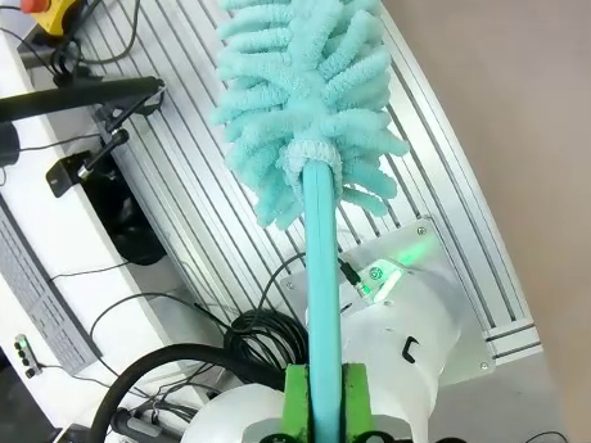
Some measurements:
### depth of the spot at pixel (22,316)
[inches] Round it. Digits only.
33

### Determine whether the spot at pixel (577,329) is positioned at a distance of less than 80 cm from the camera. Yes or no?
Yes

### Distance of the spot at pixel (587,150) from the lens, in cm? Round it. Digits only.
34

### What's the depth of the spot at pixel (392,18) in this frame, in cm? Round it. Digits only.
38

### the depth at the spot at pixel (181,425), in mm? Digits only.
714

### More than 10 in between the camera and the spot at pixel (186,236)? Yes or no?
Yes

